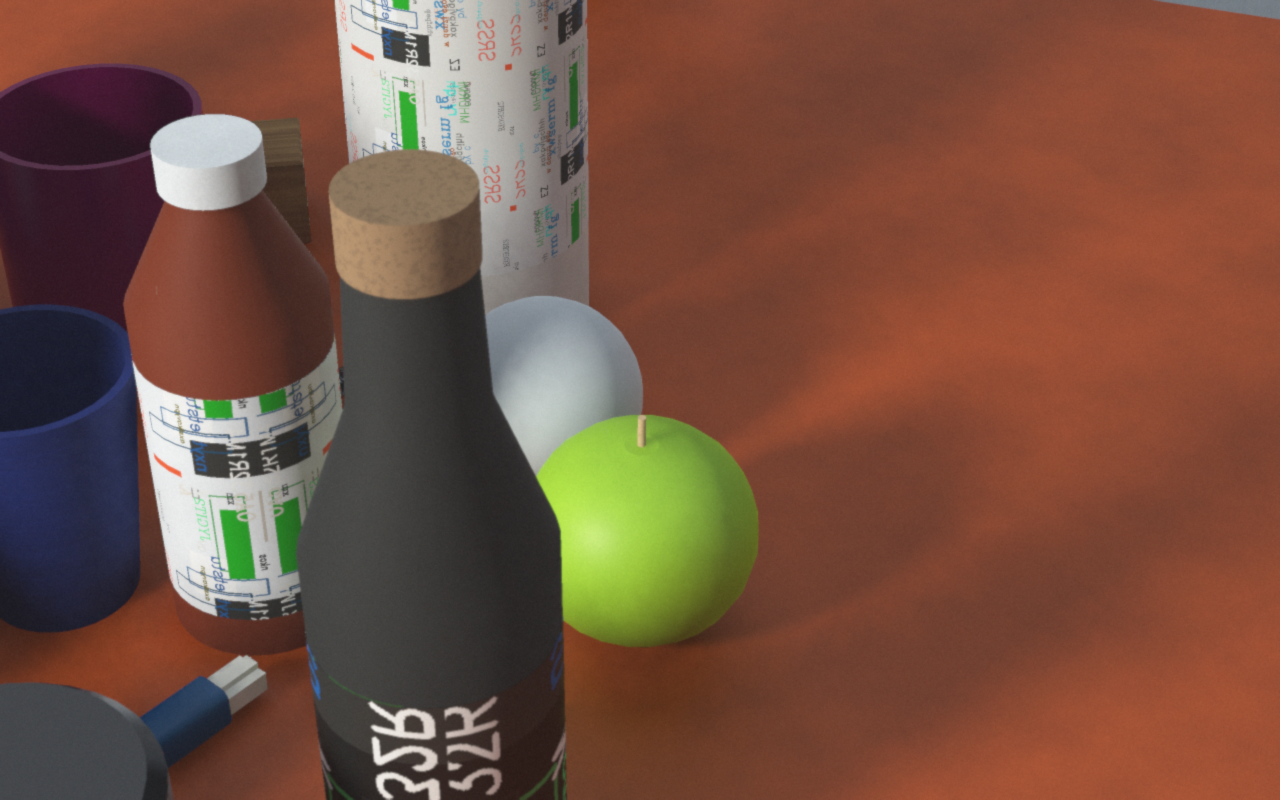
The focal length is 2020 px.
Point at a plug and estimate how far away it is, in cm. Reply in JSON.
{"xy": [204, 707], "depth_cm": 58.9}
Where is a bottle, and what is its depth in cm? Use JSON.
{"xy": [231, 385], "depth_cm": 56.4}
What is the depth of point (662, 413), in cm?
72.8
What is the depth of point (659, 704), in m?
0.610
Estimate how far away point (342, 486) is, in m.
0.432
